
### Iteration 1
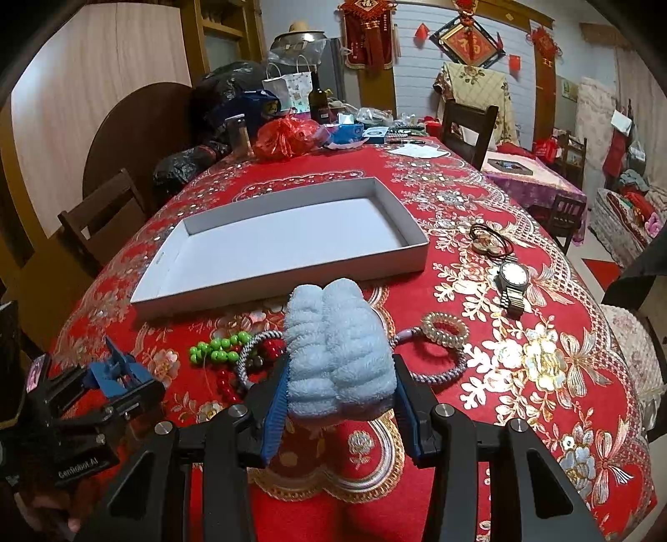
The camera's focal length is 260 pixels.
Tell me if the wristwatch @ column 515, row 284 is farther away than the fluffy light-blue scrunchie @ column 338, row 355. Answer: Yes

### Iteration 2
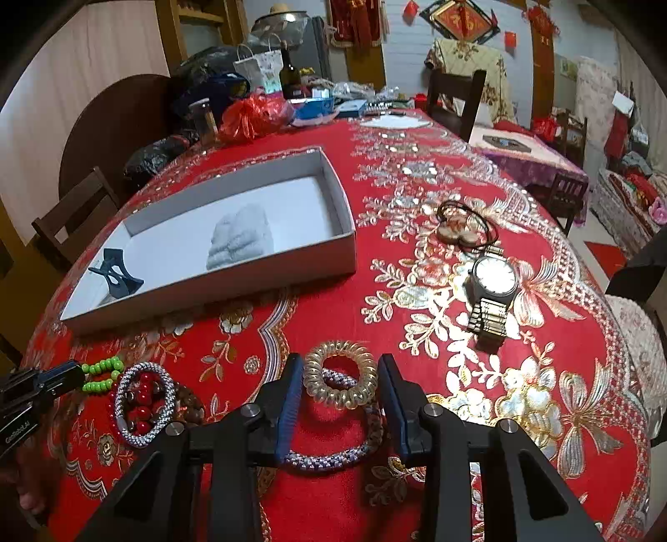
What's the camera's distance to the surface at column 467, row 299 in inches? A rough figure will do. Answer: 6 in
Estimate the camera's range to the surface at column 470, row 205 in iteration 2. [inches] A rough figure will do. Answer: 9 in
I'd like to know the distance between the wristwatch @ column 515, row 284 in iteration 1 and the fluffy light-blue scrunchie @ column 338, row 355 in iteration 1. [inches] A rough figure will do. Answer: 8 in
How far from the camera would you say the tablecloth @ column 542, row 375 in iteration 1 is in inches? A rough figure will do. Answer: 6 in
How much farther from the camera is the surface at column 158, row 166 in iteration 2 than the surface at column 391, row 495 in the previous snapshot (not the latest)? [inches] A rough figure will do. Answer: 23 in
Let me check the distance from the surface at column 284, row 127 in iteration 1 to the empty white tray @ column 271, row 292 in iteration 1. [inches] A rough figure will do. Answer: 26 in
